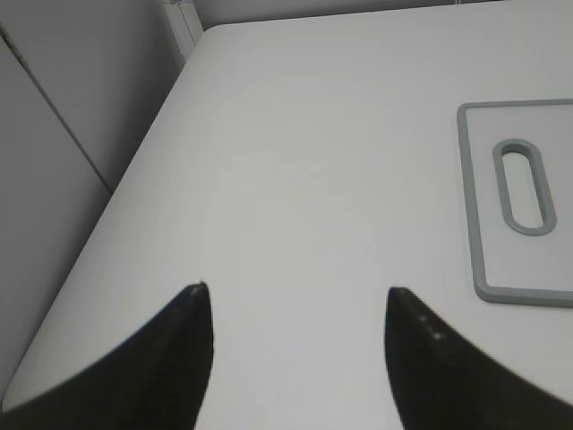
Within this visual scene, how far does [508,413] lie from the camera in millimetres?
64

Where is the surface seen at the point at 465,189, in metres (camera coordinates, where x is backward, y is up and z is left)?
(-0.400, 0.011, -0.160)

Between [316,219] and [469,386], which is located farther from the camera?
[316,219]

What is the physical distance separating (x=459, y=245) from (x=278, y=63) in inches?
13.93

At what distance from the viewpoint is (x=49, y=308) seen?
1.348 ft

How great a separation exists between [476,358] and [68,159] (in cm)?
45.1

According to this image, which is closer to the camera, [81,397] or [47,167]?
[81,397]

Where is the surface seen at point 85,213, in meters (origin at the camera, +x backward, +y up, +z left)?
(-0.467, -0.013, 0.215)

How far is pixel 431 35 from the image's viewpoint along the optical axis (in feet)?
1.862

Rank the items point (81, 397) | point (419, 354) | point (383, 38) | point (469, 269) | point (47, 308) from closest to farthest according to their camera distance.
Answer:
1. point (81, 397)
2. point (419, 354)
3. point (469, 269)
4. point (47, 308)
5. point (383, 38)

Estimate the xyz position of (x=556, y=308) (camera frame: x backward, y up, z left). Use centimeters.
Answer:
(-32.3, -7.8, -19.5)

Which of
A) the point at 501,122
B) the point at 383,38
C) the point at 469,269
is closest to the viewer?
the point at 469,269

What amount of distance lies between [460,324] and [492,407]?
0.286 meters

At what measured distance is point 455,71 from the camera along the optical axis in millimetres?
513

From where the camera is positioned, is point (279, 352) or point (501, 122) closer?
point (279, 352)

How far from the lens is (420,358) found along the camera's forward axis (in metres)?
0.090

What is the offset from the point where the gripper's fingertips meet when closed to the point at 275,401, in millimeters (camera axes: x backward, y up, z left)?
(-197, -111, 12)

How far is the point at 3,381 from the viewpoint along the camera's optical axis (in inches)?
14.03

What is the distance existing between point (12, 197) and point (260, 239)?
214mm

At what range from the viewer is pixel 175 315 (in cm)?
9.8

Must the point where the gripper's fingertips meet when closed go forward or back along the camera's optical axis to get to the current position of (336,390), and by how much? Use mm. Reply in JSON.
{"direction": "forward", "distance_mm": 194}

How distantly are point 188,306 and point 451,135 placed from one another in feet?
1.334

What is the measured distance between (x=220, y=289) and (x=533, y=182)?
0.961ft

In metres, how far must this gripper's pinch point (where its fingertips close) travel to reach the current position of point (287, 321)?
0.243

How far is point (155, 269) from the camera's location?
0.413 meters

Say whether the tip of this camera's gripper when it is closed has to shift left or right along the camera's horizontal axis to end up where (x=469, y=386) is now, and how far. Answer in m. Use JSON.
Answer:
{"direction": "right", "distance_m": 0.027}

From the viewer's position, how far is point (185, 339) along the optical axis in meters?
0.096
